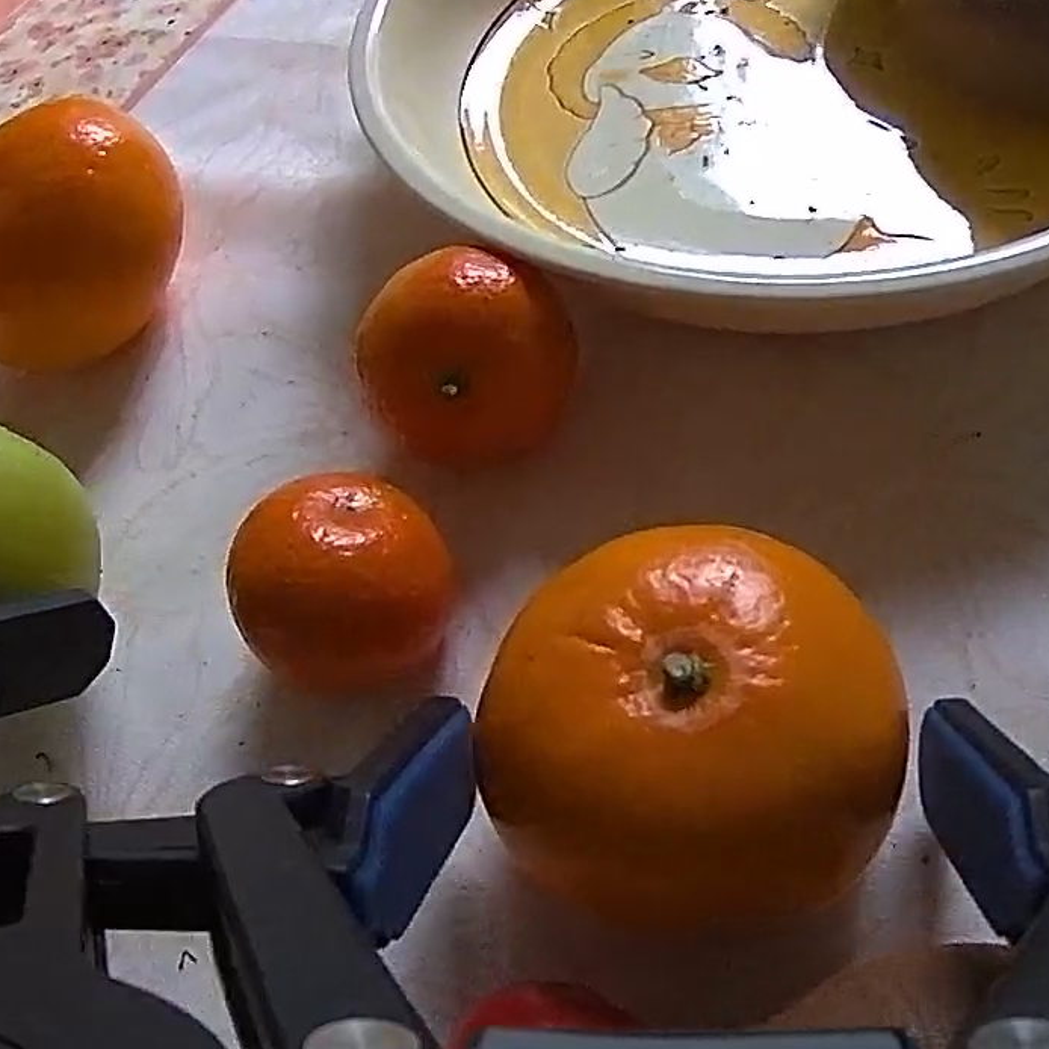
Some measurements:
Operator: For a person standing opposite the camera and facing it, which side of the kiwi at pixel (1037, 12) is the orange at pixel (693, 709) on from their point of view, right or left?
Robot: Right.
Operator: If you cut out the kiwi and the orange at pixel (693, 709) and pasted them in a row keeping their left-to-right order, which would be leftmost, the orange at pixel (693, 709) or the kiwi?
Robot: The orange.
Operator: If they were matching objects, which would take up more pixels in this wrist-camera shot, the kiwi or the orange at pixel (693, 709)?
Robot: The orange.
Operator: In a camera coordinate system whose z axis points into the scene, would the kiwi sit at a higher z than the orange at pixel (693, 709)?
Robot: Yes.
